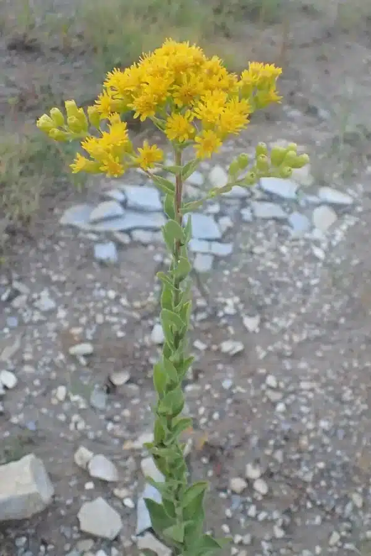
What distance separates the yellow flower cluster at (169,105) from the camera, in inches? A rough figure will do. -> Maybe 17 inches.
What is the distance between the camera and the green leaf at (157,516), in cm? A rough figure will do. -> Roughly 50 centimeters.
